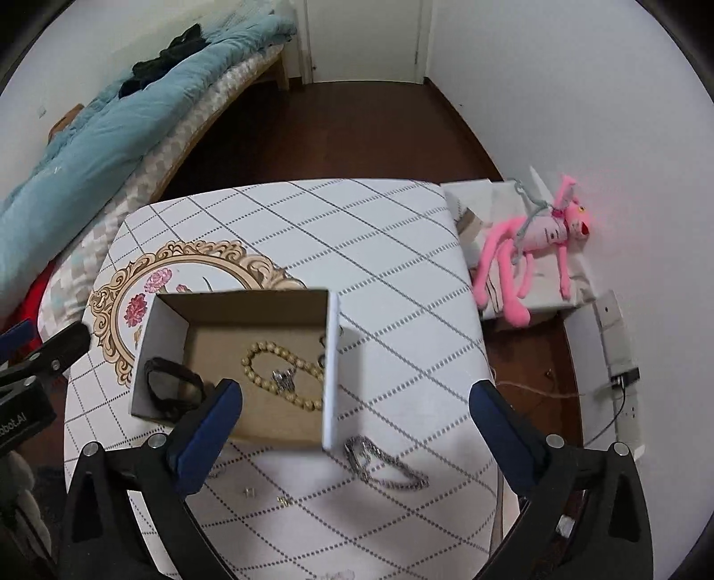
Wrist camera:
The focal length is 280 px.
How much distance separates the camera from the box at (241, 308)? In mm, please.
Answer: 240
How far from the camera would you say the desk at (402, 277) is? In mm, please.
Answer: 301
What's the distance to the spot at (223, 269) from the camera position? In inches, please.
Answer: 12.2
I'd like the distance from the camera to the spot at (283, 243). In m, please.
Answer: 0.324
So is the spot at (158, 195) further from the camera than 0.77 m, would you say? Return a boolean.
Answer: False
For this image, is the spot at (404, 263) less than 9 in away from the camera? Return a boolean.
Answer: False
